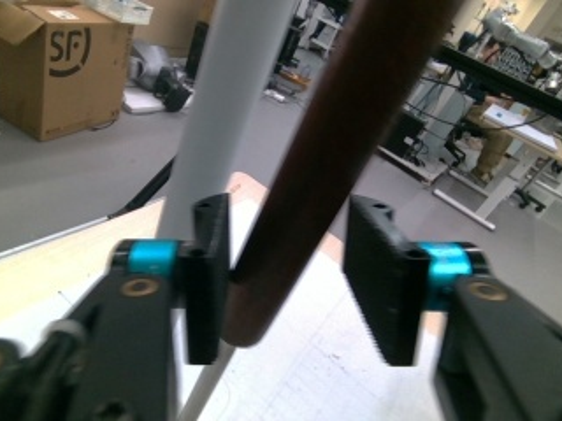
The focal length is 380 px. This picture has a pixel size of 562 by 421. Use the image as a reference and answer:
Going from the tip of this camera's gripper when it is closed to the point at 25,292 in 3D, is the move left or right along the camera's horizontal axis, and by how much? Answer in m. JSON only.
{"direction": "left", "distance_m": 0.296}

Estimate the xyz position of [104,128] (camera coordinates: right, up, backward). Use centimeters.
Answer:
(-92.7, 42.9, -193.4)

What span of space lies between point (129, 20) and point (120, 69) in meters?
0.25

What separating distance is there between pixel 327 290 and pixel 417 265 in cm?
56.8

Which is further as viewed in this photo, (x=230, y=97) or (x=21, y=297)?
(x=21, y=297)

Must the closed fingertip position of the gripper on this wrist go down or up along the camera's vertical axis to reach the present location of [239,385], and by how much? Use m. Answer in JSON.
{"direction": "down", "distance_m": 0.192}

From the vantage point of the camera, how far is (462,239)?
8.467 ft

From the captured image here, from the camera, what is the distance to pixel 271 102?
3247 millimetres

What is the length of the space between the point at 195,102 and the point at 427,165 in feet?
11.38

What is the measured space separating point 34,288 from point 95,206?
1.15 metres

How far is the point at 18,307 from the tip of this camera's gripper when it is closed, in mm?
415

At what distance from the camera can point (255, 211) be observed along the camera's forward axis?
2.396ft

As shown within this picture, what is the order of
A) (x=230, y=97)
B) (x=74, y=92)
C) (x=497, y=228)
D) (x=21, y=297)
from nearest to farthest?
(x=230, y=97) < (x=21, y=297) < (x=74, y=92) < (x=497, y=228)

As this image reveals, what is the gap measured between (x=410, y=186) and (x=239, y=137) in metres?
3.01

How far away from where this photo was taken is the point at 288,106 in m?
3.38

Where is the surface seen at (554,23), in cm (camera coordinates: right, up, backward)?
(277.6, 191.1, -408.3)

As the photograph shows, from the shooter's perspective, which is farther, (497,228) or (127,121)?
(497,228)

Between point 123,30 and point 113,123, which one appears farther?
point 113,123

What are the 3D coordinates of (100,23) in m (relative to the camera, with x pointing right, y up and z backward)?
(-0.769, 0.800, -1.567)

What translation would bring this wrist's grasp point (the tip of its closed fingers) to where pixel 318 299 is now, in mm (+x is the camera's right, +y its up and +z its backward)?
(57, -132, -491)

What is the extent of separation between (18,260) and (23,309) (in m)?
0.09

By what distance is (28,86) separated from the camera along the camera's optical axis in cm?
150.4

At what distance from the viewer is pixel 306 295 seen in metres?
0.60

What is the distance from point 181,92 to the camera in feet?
7.56

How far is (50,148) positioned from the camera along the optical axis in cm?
163.5

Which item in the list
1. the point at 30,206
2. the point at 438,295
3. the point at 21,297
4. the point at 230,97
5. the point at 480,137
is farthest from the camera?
the point at 480,137

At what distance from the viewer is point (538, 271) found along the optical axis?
2.67 meters
